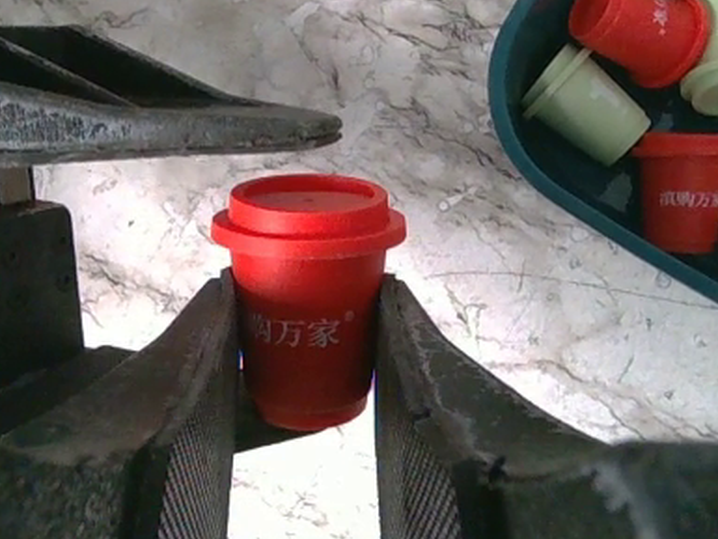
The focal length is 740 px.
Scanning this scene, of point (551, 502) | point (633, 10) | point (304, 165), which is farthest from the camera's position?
point (304, 165)

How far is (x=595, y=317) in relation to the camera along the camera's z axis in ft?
1.000

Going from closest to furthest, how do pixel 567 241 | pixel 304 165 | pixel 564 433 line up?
pixel 564 433
pixel 567 241
pixel 304 165

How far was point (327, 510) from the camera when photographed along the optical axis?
1.072 ft

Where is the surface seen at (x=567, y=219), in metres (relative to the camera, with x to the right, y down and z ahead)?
(0.087, -0.021, 0.309)

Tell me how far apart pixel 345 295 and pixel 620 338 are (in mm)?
204

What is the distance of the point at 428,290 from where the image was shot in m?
0.321

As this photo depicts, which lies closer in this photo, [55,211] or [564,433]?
[564,433]

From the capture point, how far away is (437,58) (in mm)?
324

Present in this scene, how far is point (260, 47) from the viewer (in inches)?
13.54

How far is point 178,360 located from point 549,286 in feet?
0.767

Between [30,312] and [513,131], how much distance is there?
0.533 feet

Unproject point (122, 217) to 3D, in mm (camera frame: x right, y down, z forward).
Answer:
(-118, -26, 357)

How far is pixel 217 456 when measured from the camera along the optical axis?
0.101m

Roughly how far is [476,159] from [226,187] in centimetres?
11.7

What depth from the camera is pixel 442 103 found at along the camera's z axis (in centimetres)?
32.3

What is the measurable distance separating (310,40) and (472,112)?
3.33 inches

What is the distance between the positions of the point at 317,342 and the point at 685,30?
0.208 metres

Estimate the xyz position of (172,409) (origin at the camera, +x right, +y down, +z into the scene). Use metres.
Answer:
(-0.021, 0.016, 0.084)

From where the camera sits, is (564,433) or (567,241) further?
(567,241)

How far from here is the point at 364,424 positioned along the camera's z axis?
0.325m

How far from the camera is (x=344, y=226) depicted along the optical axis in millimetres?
126

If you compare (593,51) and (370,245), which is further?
(593,51)
